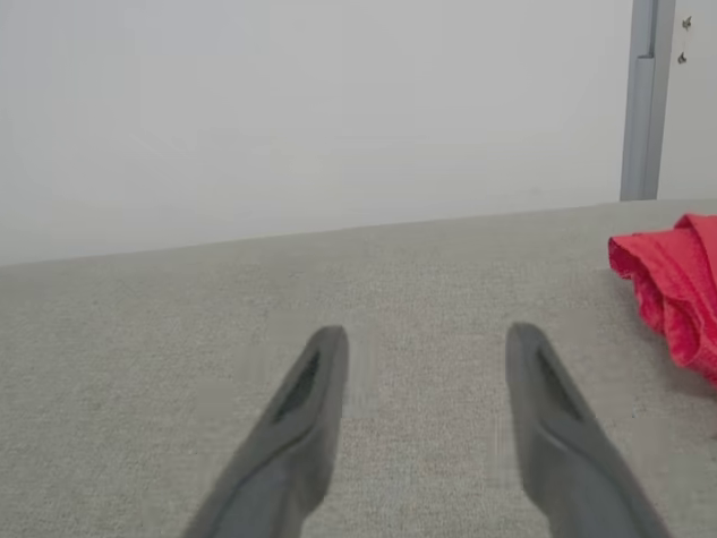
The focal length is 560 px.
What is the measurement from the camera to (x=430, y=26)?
1.897 feet

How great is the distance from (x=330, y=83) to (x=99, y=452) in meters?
0.449

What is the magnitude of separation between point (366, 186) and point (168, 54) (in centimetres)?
25.7

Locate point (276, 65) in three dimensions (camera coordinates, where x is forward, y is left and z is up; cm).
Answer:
(60.6, 8.8, 22.0)

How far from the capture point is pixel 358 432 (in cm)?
26.8

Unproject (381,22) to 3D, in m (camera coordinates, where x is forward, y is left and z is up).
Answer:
(0.579, -0.023, 0.260)

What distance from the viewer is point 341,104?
62.3cm

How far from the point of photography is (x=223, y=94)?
0.624 meters

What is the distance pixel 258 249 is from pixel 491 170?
1.042ft

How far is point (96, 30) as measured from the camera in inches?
23.46

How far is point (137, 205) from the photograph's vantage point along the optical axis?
691mm

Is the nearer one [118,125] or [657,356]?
[657,356]

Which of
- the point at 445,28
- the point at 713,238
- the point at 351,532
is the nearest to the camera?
the point at 351,532

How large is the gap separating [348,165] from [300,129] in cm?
6.8

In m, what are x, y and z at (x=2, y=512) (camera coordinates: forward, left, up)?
(0.267, 0.159, -0.109)

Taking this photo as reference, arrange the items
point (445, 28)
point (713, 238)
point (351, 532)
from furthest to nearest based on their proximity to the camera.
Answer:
1. point (445, 28)
2. point (713, 238)
3. point (351, 532)

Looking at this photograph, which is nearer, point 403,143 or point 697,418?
point 697,418

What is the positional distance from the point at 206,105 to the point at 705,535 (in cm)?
59.4

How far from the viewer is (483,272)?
37.2 cm

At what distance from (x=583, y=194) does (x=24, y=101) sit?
2.131 feet

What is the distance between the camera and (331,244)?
0.450 metres

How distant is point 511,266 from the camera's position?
1.232 feet

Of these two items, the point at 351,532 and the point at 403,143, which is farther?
the point at 403,143
